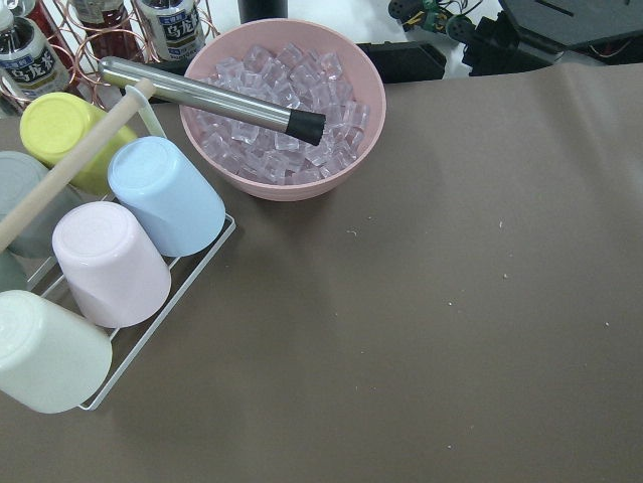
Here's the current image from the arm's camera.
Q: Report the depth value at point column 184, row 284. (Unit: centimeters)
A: 47.1 cm.
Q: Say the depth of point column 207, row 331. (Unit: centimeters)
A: 46.3 cm.
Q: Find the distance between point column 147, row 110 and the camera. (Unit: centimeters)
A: 36.6 cm.
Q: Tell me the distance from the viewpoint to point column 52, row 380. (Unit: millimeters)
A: 315 mm.
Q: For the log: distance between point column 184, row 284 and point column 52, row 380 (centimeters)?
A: 16.9 cm.
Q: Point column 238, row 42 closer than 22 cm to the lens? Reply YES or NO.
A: NO.
